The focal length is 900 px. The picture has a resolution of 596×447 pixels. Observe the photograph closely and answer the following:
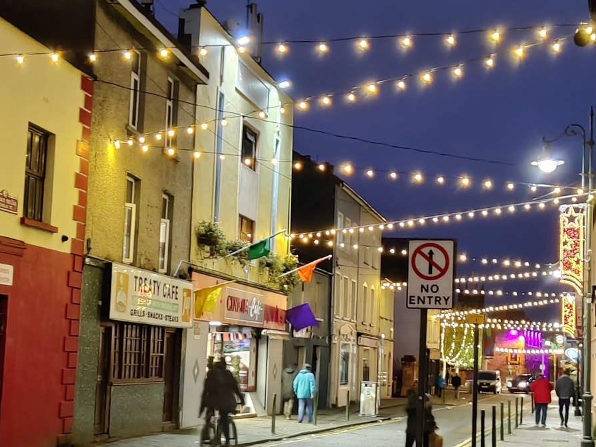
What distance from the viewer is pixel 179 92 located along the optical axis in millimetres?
21593

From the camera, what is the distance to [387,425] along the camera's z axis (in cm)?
2731

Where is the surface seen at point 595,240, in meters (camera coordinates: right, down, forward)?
(9.12, 0.51, 27.66)

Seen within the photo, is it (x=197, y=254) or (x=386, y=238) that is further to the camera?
(x=386, y=238)

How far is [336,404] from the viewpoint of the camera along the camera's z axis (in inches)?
1432

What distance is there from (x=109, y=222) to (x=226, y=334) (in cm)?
796

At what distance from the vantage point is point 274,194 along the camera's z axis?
29.0 m

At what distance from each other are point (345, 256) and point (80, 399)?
2326cm

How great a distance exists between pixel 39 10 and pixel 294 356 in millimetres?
17349

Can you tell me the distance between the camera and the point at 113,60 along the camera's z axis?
1825 cm

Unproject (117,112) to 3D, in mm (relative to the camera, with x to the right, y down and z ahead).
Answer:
(-3665, -2259, 18379)

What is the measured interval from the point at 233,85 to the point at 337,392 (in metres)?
16.1

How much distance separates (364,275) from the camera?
43.0 metres

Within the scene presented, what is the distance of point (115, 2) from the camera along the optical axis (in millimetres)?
17988

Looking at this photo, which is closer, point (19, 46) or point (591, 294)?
point (19, 46)

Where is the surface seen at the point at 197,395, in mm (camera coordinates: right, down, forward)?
(-2492, 4275, 22419)

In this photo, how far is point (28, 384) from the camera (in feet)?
49.5

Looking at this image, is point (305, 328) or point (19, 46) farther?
point (305, 328)

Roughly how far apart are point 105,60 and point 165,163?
3.46 m

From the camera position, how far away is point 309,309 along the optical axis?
2970 centimetres

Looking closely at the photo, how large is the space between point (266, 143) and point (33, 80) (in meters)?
13.1

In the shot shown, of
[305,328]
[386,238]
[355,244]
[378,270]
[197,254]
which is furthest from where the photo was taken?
[386,238]

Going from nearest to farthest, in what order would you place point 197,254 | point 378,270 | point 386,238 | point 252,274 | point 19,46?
point 19,46 → point 197,254 → point 252,274 → point 378,270 → point 386,238
